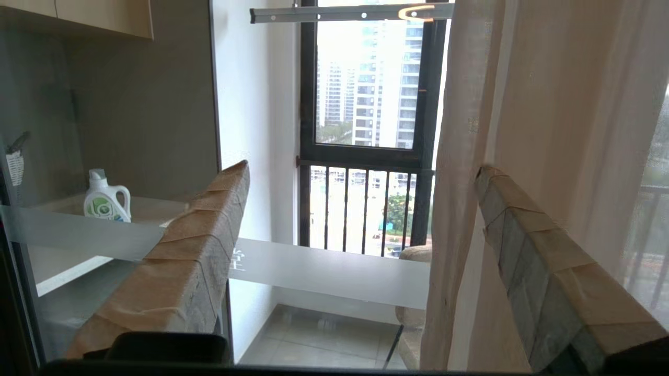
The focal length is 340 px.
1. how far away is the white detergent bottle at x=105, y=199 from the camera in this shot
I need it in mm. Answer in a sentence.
The depth of the white detergent bottle at x=105, y=199 is 1184 millimetres.
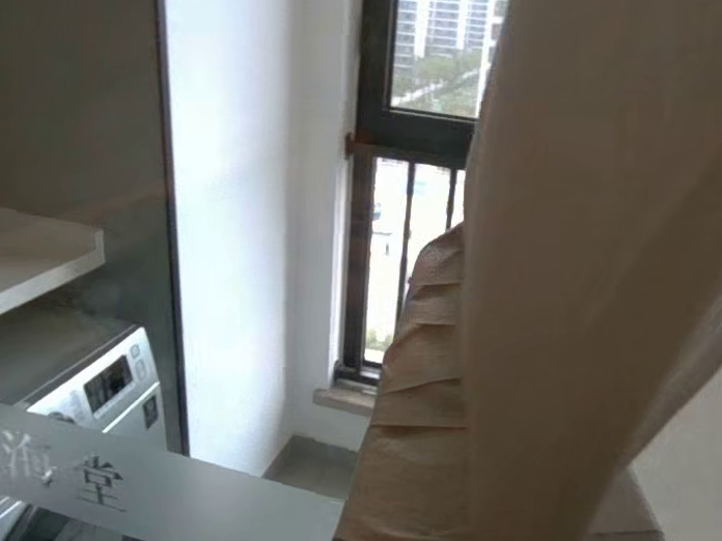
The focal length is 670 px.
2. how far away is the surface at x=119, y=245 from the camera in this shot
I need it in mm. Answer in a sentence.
The depth of the surface at x=119, y=245 is 1367 millimetres.
